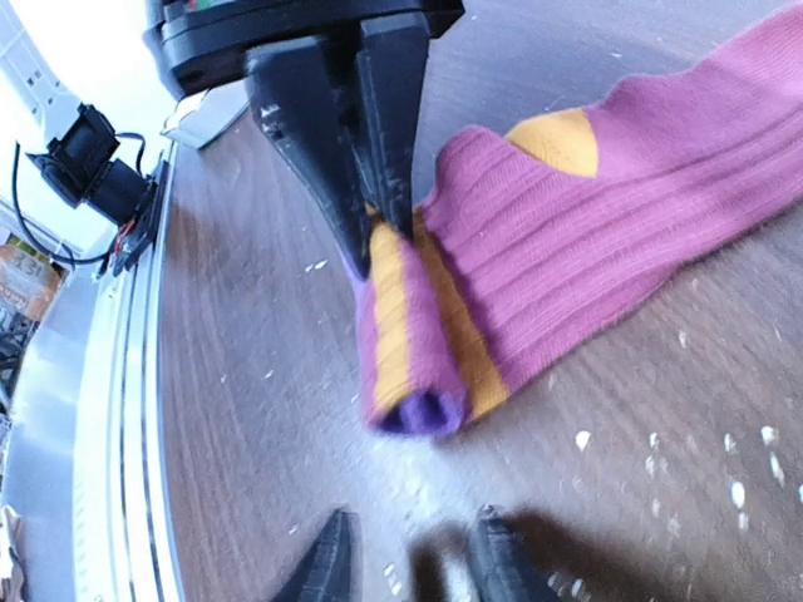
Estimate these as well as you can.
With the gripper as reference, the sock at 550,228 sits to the right.
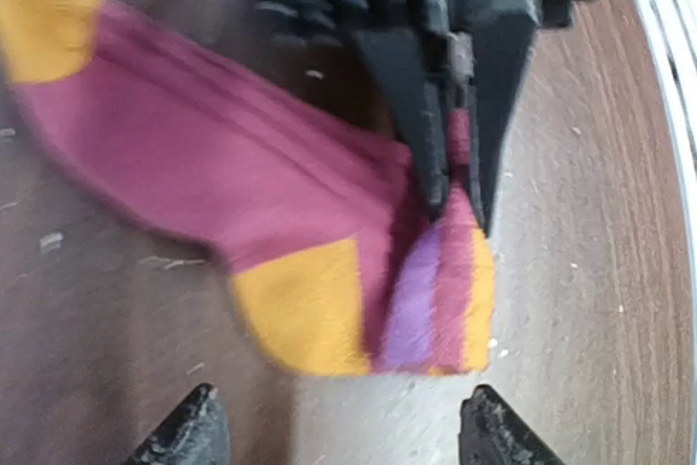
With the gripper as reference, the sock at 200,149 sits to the left.
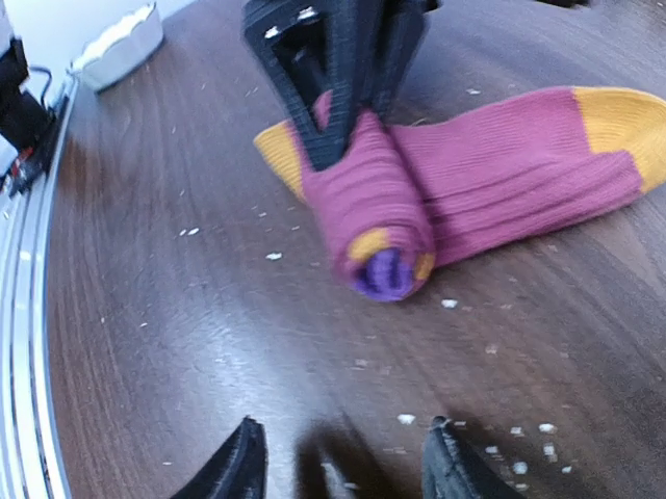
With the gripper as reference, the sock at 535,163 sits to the right.
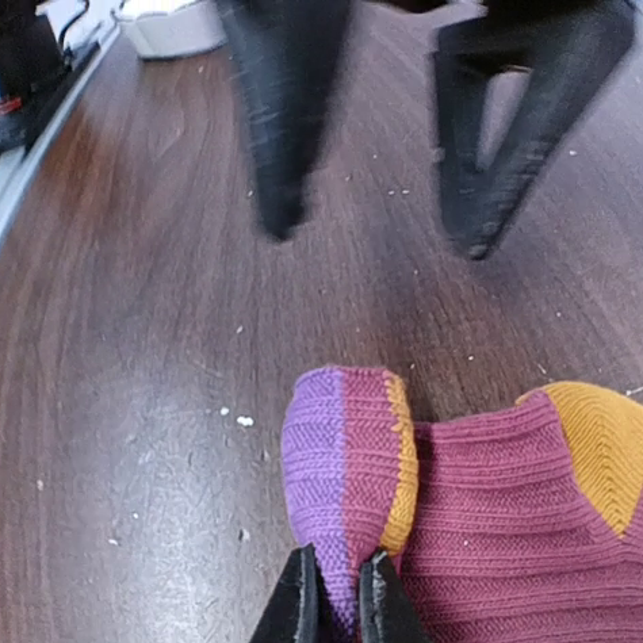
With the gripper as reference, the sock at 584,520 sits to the right.
